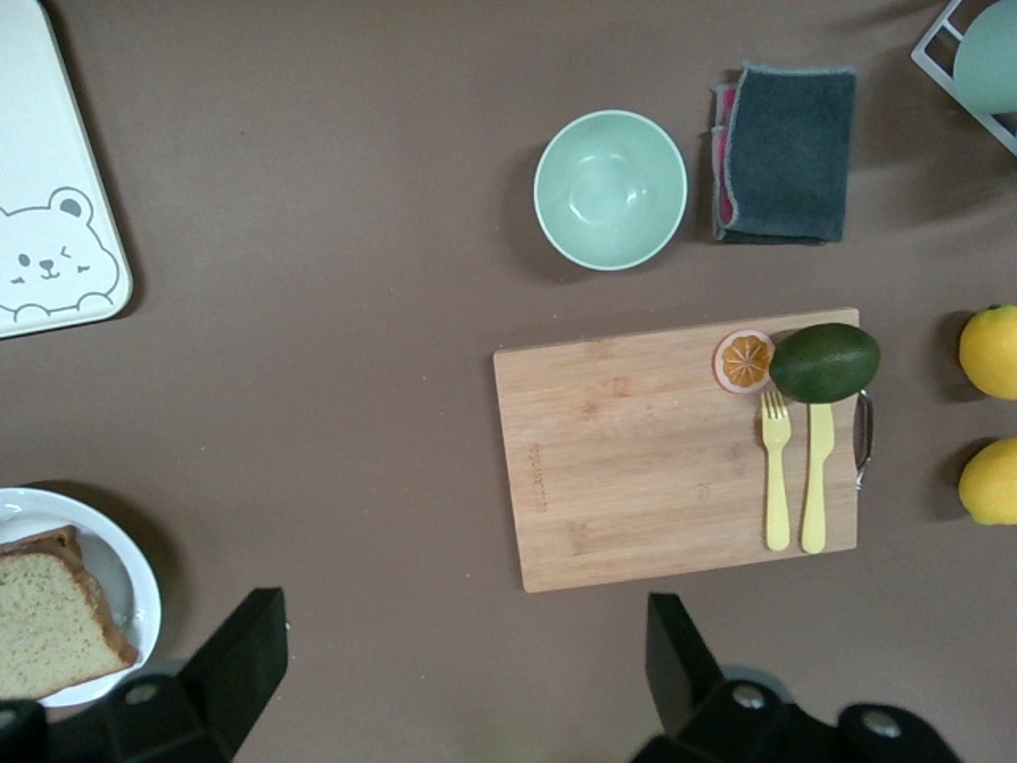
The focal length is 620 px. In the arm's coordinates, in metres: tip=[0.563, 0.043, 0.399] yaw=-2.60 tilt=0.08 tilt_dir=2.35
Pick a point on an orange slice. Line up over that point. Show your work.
Orange slice: at (742, 360)
Going straight down, the gripper lands at: (487, 364)
Offset right in the picture ~ 0.227 m
Offset up in the picture ~ 0.002 m
Picture right, in the arm's axes = (cos(yaw), sin(yaw)) = (cos(-2.60), sin(-2.60)) = (-0.857, -0.516)
Picture up, in the arm's axes = (-sin(yaw), cos(yaw)) = (0.516, -0.857)
Move = offset right * picture right + offset up * picture up = 0.227 * (-0.857, -0.516) + 0.002 * (0.516, -0.857) = (-0.194, -0.119) m
Target = tip + move = (0.563, 0.043) + (-0.194, -0.119) = (0.369, -0.076) m
Distance to move = sqrt((-0.194)**2 + (-0.119)**2) = 0.228 m
Lined up to begin with (within 0.02 m)? 0.228 >= 0.02, so no
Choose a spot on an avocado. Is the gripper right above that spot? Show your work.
Avocado: at (823, 363)
Going straight down, the gripper lands at: (487, 364)
Offset right in the picture ~ 0.272 m
Offset up in the picture ~ 0.008 m
Picture right, in the arm's axes = (cos(yaw), sin(yaw)) = (cos(-2.60), sin(-2.60)) = (-0.857, -0.516)
Picture up, in the arm's axes = (-sin(yaw), cos(yaw)) = (0.516, -0.857)
Move = offset right * picture right + offset up * picture up = 0.272 * (-0.857, -0.516) + 0.008 * (0.516, -0.857) = (-0.229, -0.147) m
Target = tip + move = (0.563, 0.043) + (-0.229, -0.147) = (0.334, -0.104) m
Distance to move = sqrt((-0.229)**2 + (-0.147)**2) = 0.272 m
Lined up (within 0.02 m)? 0.272 >= 0.02, so no
